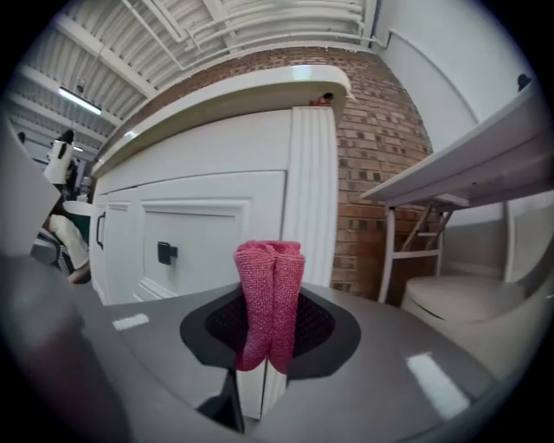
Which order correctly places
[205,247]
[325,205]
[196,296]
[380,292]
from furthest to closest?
1. [380,292]
2. [205,247]
3. [325,205]
4. [196,296]

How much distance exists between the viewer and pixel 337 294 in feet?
0.250

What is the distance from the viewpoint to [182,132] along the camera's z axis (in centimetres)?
18.0

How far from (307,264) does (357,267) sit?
63.7 centimetres

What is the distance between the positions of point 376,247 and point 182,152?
821 millimetres

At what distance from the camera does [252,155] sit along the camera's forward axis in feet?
0.469

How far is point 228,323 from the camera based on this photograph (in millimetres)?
65

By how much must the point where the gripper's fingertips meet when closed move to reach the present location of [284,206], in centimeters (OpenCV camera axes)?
(1.5, -6.5, 2.4)

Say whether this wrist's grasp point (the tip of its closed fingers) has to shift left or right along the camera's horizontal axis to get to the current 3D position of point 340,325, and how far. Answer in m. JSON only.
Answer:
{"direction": "right", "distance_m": 0.037}

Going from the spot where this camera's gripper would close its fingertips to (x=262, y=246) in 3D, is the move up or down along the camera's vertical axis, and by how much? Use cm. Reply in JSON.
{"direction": "up", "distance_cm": 3.4}

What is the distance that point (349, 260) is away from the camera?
59.4cm

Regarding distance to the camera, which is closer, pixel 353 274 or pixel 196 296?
pixel 196 296

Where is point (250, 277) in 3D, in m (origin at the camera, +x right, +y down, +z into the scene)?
(-0.016, 0.037, 0.076)

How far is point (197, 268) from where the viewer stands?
15.0 cm

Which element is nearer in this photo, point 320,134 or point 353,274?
point 320,134

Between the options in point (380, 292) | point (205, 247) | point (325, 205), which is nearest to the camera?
point (325, 205)

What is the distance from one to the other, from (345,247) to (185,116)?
0.740 m

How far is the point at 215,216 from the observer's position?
147 millimetres

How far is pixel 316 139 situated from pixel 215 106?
0.478 ft

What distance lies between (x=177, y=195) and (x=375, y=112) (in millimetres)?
1114

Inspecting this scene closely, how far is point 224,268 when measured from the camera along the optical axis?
141 millimetres

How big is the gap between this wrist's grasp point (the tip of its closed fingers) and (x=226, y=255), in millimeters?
62

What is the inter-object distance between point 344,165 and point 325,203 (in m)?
0.667

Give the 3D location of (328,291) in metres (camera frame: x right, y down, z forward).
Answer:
(0.037, 0.052, 0.082)

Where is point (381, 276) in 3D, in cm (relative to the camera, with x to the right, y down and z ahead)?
(55.7, 30.9, 54.7)

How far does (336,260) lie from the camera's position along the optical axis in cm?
60.9
